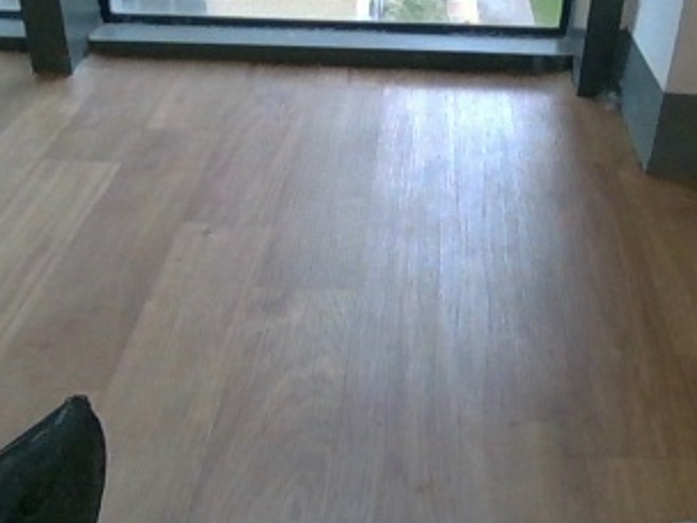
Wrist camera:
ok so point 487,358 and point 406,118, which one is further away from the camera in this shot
Point 406,118
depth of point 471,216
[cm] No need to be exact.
106 centimetres
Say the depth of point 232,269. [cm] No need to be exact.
98 centimetres
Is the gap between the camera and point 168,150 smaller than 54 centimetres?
No
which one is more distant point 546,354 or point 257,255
Point 257,255
